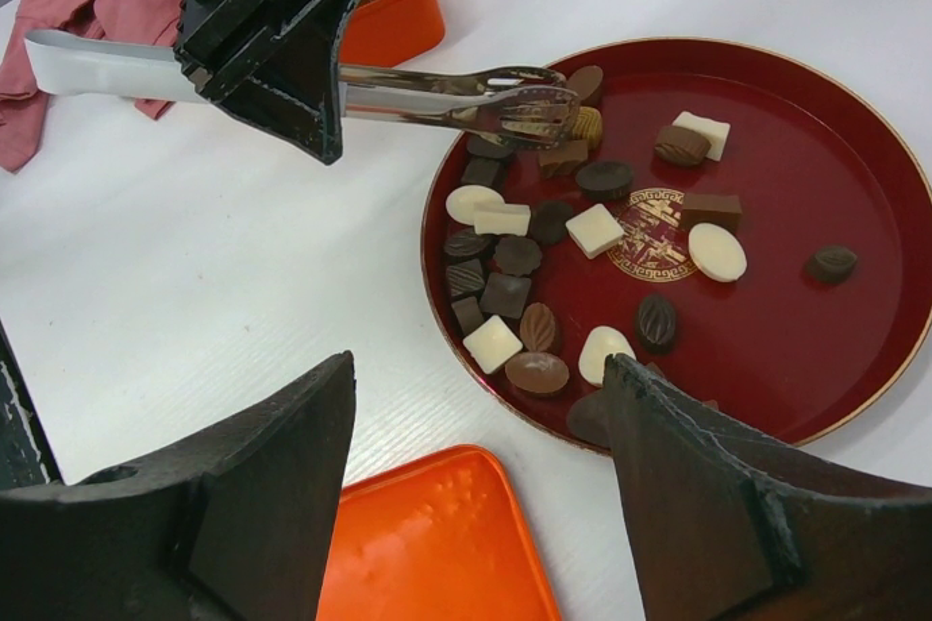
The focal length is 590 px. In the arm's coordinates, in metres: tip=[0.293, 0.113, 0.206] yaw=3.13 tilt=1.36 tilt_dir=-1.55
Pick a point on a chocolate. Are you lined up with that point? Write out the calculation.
Chocolate: pixel (603, 178)
Going straight down, the gripper lands at: (539, 486)
Error right in the picture ≈ 0.052 m
Error up in the picture ≈ 0.189 m
Picture right, in the arm's axes = (cos(yaw), sin(yaw)) = (cos(3.13), sin(3.13)) = (-1.000, 0.012)
Picture up, in the arm's axes = (-sin(yaw), cos(yaw)) = (-0.012, -1.000)
Move = error right · picture right + error up · picture up = 0.052 · (-1.000, 0.012) + 0.189 · (-0.012, -1.000) = (-0.054, -0.188) m
New position = tip + move = (0.293, 0.113) + (-0.054, -0.188) = (0.239, -0.075) m
Distance to move = √((-0.054)² + (-0.188)²) = 0.196 m
Lined up (within 0.02 m)? 0.196 ≥ 0.02, so no
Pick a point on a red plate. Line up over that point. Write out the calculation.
Red plate: pixel (794, 350)
Going straight down, the gripper lands at: (539, 486)
Error right in the picture ≈ 0.148 m
Error up in the picture ≈ 0.069 m
Picture right, in the arm's axes = (cos(yaw), sin(yaw)) = (cos(3.13), sin(3.13)) = (-1.000, 0.012)
Picture up, in the arm's axes = (-sin(yaw), cos(yaw)) = (-0.012, -1.000)
Move = error right · picture right + error up · picture up = 0.148 · (-1.000, 0.012) + 0.069 · (-0.012, -1.000) = (-0.149, -0.067) m
New position = tip + move = (0.293, 0.113) + (-0.149, -0.067) = (0.144, 0.046) m
Distance to move = √((-0.149)² + (-0.067)²) = 0.163 m
Lined up to begin with (within 0.02 m)? 0.163 ≥ 0.02, so no
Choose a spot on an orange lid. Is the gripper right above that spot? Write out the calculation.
Orange lid: pixel (432, 559)
Going straight down, the gripper lands at: (539, 486)
Error right in the picture ≈ -0.059 m
Error up in the picture ≈ -0.038 m
Picture right, in the arm's axes = (cos(yaw), sin(yaw)) = (cos(3.13), sin(3.13)) = (-1.000, 0.012)
Picture up, in the arm's axes = (-sin(yaw), cos(yaw)) = (-0.012, -1.000)
Move = error right · picture right + error up · picture up = -0.059 · (-1.000, 0.012) + (-0.038) · (-0.012, -1.000) = (0.059, 0.037) m
New position = tip + move = (0.293, 0.113) + (0.059, 0.037) = (0.352, 0.150) m
Distance to move = √(0.059² + 0.037²) = 0.070 m
Lined up (within 0.02 m)? 0.070 ≥ 0.02, so no
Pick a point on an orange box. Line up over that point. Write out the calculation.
Orange box: pixel (396, 27)
Going straight down, the gripper lands at: (539, 486)
Error right in the picture ≈ -0.095 m
Error up in the picture ≈ 0.348 m
Picture right, in the arm's axes = (cos(yaw), sin(yaw)) = (cos(3.13), sin(3.13)) = (-1.000, 0.012)
Picture up, in the arm's axes = (-sin(yaw), cos(yaw)) = (-0.012, -1.000)
Move = error right · picture right + error up · picture up = -0.095 · (-1.000, 0.012) + 0.348 · (-0.012, -1.000) = (0.091, -0.349) m
New position = tip + move = (0.293, 0.113) + (0.091, -0.349) = (0.384, -0.236) m
Distance to move = √(0.091² + (-0.349)²) = 0.361 m
Lined up to begin with (within 0.02 m)? 0.361 ≥ 0.02, so no
